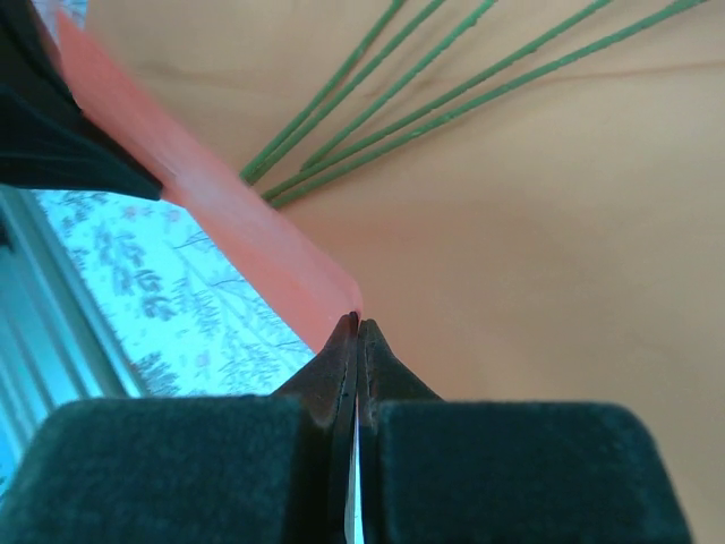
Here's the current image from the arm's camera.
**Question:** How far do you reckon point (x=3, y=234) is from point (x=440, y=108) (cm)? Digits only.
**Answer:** 37.4

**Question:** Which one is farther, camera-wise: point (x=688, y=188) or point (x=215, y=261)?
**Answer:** point (x=215, y=261)

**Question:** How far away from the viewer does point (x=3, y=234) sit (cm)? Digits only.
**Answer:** 37.4

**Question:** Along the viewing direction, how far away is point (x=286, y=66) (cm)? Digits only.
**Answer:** 31.2

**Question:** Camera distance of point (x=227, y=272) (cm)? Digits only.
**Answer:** 29.6

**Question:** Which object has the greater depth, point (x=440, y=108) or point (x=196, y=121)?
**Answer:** point (x=196, y=121)

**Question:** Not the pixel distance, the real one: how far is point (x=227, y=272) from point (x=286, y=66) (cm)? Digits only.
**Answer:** 15.0

